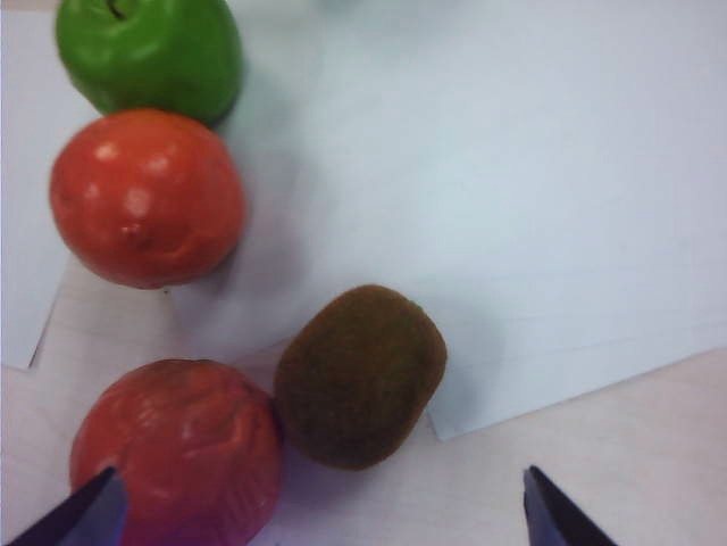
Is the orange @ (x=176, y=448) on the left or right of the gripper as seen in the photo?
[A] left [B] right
[A]

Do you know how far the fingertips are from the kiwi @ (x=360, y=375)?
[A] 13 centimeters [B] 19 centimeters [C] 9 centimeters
[C]

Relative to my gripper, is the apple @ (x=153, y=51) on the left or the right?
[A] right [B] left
[B]

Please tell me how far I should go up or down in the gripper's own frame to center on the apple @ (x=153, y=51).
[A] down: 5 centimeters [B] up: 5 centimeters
[B]

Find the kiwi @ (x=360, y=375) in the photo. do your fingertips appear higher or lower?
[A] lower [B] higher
[A]

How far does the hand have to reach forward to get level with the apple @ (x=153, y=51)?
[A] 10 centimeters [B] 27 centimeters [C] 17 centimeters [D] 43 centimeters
[C]

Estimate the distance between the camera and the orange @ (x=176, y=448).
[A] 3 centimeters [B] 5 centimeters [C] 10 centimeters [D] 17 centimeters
[D]

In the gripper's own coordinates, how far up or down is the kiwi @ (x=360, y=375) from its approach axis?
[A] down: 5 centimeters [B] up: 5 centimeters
[A]

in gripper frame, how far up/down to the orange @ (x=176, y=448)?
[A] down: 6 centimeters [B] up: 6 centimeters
[A]

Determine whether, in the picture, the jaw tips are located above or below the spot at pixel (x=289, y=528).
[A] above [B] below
[A]

